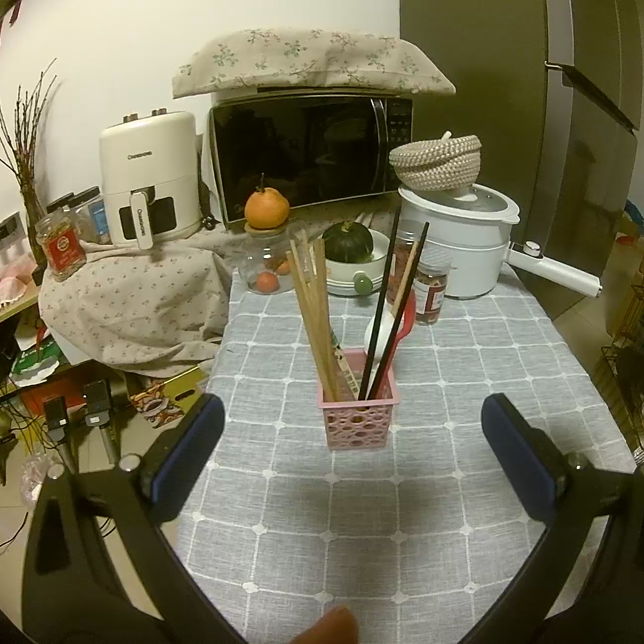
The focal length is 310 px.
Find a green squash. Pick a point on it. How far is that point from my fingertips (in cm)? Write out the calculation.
Where the fingertips would meet: pixel (351, 391), depth ≈ 13.1 cm
Green squash: pixel (347, 240), depth ≈ 53.6 cm
Ahead = object depth − fingertip depth = 53.6 − 13.1 = 40.5 cm
Right of the fingertips ≈ -0.9 cm
Down from the fingertips ≈ -16.2 cm
Total distance = √(ahead² + right² + down²) = √(40.5² + (-0.9)² + (-16.2)²) = 43.6 cm
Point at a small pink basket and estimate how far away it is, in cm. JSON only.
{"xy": [360, 423], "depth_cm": 29.6}
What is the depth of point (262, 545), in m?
0.231
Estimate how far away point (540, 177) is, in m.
0.539
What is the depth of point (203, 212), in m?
0.624
